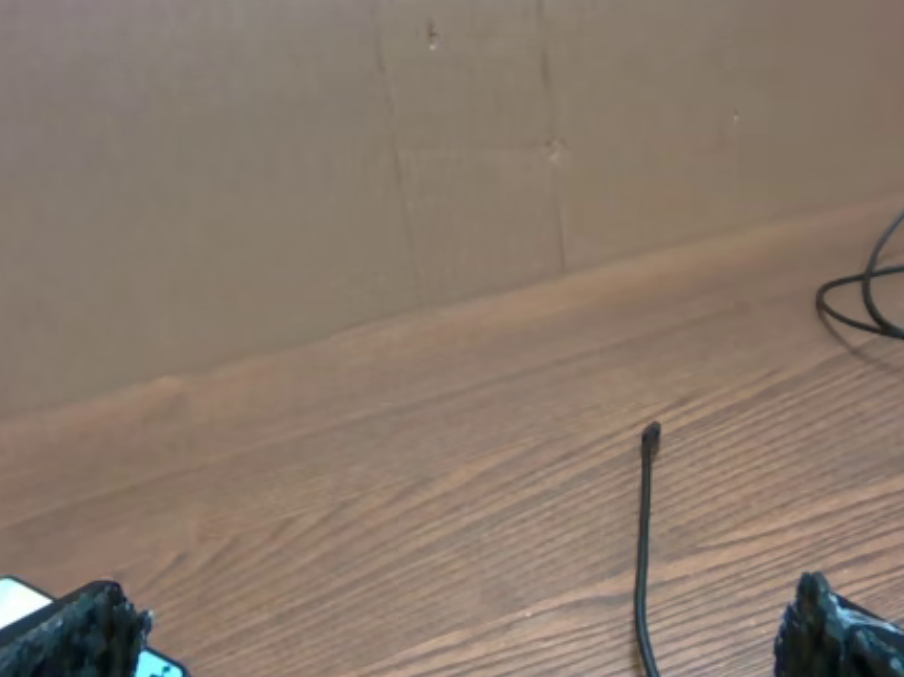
What's the approach distance from the fingertips to the phone?
a: 13.4 centimetres
b: 19.7 centimetres
Answer:
b
Side offset from my fingertips to the phone?
a: right: 24.0 centimetres
b: left: 24.0 centimetres
Answer:
b
